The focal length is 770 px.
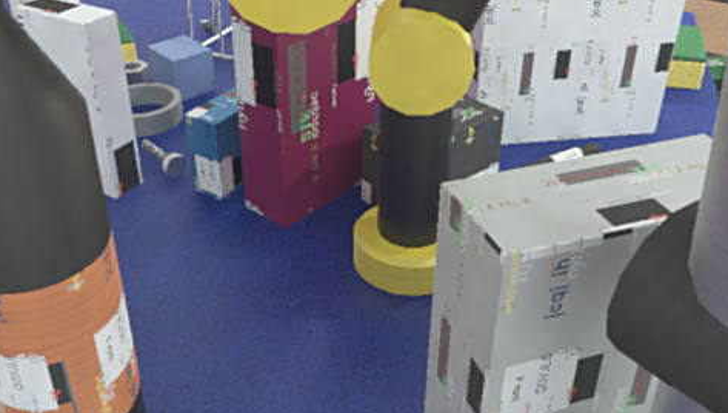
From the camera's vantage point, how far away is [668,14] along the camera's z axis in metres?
0.78

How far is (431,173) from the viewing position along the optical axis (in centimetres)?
58.0

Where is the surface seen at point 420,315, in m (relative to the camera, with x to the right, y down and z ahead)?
(0.043, 0.082, 0.602)

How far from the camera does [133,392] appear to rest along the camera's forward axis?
465mm

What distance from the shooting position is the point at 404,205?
59.4 centimetres

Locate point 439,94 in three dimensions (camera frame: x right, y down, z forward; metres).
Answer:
(0.051, -0.076, 0.529)

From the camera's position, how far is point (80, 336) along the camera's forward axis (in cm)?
40.6

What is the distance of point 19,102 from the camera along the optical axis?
1.106ft

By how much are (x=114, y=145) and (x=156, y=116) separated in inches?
5.21

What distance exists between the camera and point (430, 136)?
0.56 m

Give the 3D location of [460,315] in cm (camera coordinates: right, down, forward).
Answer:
(4.8, 5.4, 39.5)

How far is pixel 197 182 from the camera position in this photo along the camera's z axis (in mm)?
738

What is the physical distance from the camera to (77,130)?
1.189 feet
